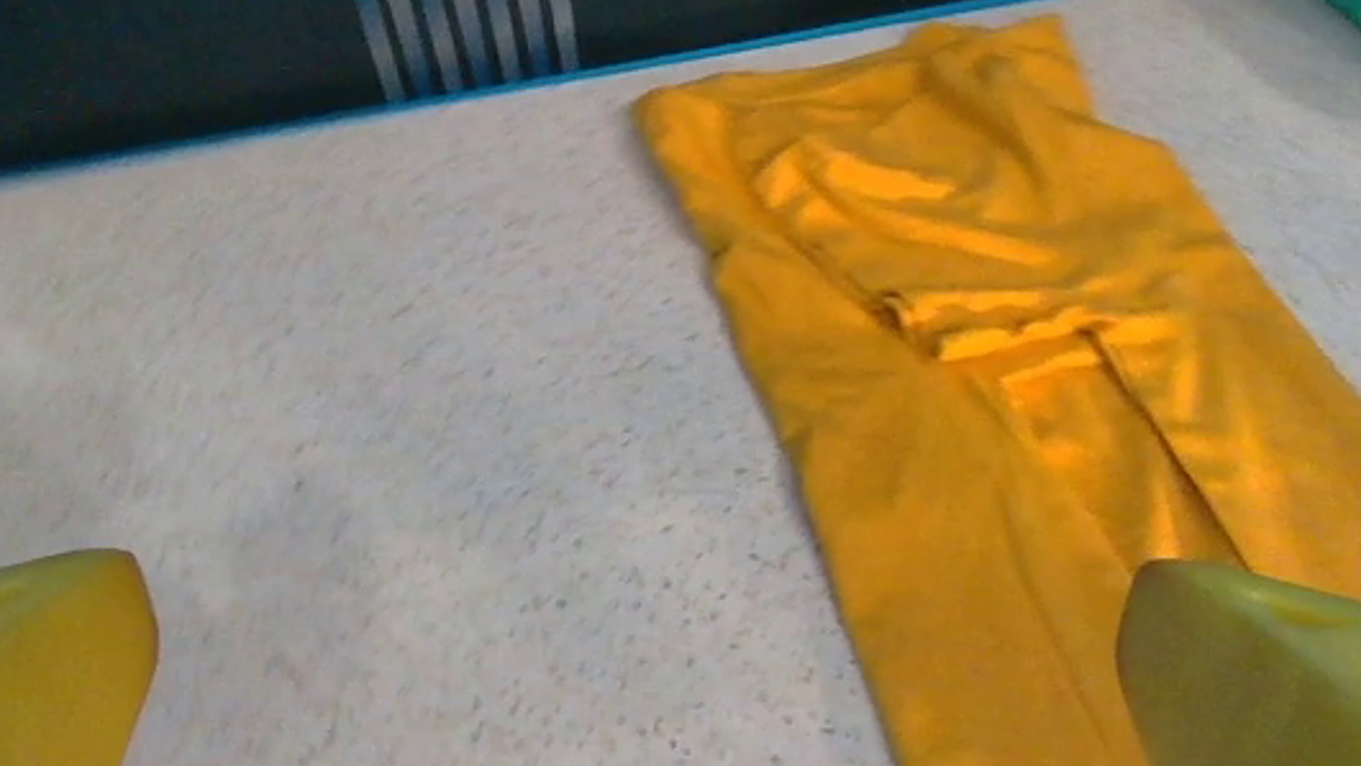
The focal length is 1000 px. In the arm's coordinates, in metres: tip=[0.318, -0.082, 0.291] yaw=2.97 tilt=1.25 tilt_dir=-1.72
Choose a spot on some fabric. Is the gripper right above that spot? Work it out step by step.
Fabric: pixel (1036, 388)
Spot straight below the gripper: below the image
Offset right in the image ≈ 0.154 m
Offset up in the image ≈ 0.216 m
Image right, in the arm's axes = (cos(yaw), sin(yaw)) = (cos(2.97), sin(2.97)) = (-0.985, 0.171)
Image up, in the arm's axes = (-sin(yaw), cos(yaw)) = (-0.171, -0.985)
Move = offset right × image right + offset up × image up = 0.154 × (-0.985, 0.171) + 0.216 × (-0.171, -0.985) = (-0.189, -0.186) m
New position = tip + move = (0.318, -0.082) + (-0.189, -0.186) = (0.129, -0.268) m
Length of the move = √((-0.189)² + (-0.186)²) = 0.265 m
Lined up (within 0.02 m)? 0.265 ≥ 0.02, so no
